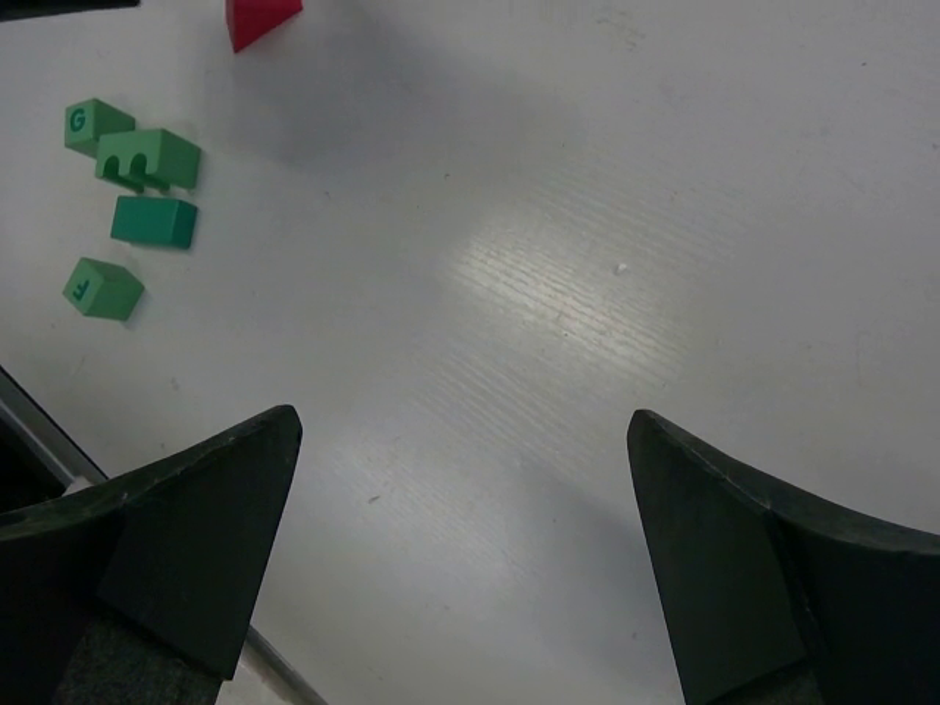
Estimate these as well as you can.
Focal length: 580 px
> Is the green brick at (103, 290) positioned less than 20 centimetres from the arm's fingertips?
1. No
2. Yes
1. No
